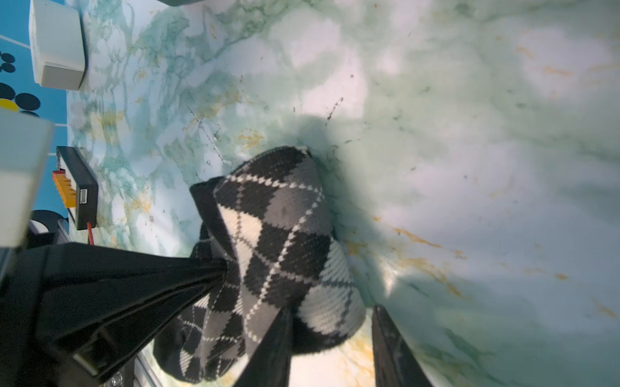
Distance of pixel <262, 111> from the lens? 14.2 centimetres
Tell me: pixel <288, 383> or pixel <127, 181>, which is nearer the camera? Pixel <288, 383>
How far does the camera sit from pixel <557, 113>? 6.3 centimetres
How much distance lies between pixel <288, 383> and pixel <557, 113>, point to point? 12.4 centimetres
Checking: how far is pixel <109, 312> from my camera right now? 11.7 centimetres
